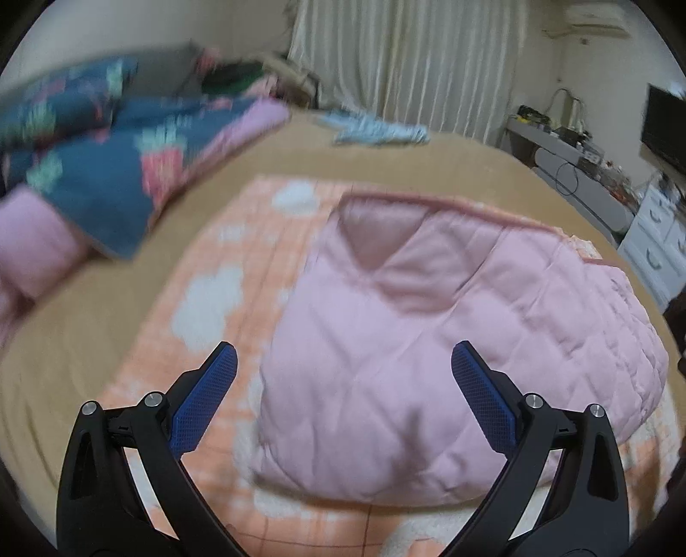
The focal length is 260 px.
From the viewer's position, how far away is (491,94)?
6.170 ft

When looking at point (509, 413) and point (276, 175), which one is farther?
point (276, 175)

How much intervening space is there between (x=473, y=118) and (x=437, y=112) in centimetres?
40.1

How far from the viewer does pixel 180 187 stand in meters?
0.502

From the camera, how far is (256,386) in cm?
22.9

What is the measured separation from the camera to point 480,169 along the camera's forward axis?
0.872m

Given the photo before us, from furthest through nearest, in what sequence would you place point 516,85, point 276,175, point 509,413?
point 516,85 > point 276,175 > point 509,413

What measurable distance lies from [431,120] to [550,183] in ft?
4.307

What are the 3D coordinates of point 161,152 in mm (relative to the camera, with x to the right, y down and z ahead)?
(-377, -252, 414)

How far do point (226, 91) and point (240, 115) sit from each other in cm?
88.5

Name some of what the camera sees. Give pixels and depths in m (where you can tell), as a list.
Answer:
- pink quilted blanket (428,342)
- orange-and-white plaid fleece blanket (223,266): 0.360 m
- tan-covered bed (64,351)

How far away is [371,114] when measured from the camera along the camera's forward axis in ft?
7.333

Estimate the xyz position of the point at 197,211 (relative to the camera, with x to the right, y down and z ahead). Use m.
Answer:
(-0.297, -0.127, 0.475)

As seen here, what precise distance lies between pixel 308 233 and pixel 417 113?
244.2 centimetres

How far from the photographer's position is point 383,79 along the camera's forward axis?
1.972 m

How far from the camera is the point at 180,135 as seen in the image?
1.540 feet

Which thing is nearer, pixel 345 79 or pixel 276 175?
pixel 276 175

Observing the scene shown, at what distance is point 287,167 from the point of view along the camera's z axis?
661 mm
